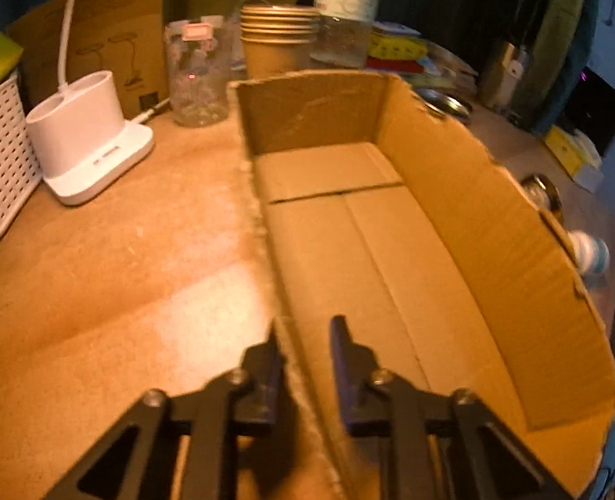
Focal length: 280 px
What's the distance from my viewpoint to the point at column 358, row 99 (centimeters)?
around 18.4 centimeters
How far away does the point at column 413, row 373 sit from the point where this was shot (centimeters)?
around 11.9 centimeters
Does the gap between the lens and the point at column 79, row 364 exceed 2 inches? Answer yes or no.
yes
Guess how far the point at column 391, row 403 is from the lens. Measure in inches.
around 2.6 inches
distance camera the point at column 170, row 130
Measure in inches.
around 8.9 inches
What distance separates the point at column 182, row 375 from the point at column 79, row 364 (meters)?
around 0.063 meters
